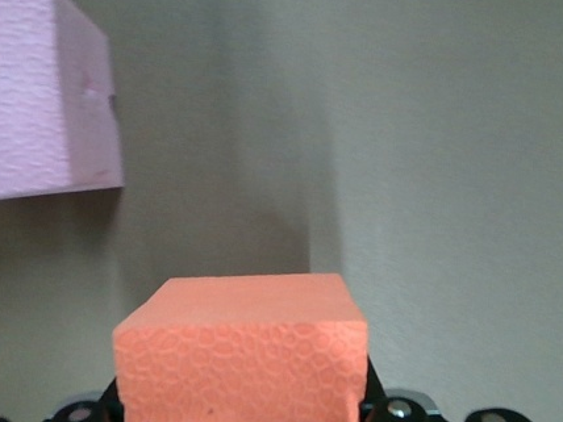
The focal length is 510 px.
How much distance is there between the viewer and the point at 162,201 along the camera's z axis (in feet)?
0.671

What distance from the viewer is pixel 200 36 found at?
0.661 ft

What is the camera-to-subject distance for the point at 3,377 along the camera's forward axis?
0.205m

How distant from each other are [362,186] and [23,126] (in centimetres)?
12.7

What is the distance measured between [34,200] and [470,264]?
17.9 centimetres

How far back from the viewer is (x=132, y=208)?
0.204 metres

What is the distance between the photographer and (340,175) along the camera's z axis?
209 millimetres

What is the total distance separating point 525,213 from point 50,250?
196 millimetres

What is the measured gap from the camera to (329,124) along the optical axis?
0.679 ft

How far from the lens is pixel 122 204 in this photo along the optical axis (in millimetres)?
204

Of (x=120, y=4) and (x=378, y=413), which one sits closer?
(x=378, y=413)

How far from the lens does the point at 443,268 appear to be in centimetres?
21.4

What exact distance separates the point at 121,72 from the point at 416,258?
0.466 ft

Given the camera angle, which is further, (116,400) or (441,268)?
(441,268)

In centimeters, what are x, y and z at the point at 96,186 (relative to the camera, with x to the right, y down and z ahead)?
(-6.2, -0.9, 17.1)

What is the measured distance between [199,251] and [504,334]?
0.436 feet

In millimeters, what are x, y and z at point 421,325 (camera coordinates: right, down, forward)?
(58, 47, 216)

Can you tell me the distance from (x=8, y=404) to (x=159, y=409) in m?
0.125

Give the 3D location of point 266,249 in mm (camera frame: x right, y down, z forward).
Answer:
(-6, 15, 209)

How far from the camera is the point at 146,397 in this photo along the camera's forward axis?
0.380 feet
